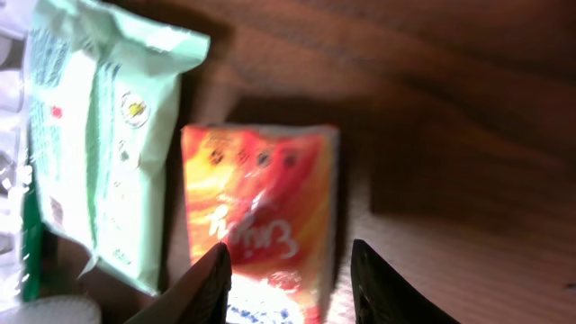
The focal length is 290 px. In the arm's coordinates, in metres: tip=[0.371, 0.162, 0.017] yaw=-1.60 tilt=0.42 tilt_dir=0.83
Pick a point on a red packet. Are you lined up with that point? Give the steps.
Red packet: pixel (261, 169)
Spot straight below the gripper: (285, 267)
Error right in the image ≈ -0.008 m
Error up in the image ≈ 0.033 m
Image right, in the arm's axes = (cos(yaw), sin(yaw)) = (cos(-1.60), sin(-1.60)) = (-0.029, -1.000)
Image up, in the arm's axes = (-sin(yaw), cos(yaw)) = (1.000, -0.029)
Move = error right × image right + error up × image up = -0.008 × (-0.029, -1.000) + 0.033 × (1.000, -0.029) = (0.033, 0.007) m
Target = tip + move = (0.371, 0.162) + (0.033, 0.007) = (0.404, 0.169) m
Length of the move = √(0.033² + 0.007²) = 0.034 m
Lined up (within 0.02 m)? 0.034 ≥ 0.02, so no
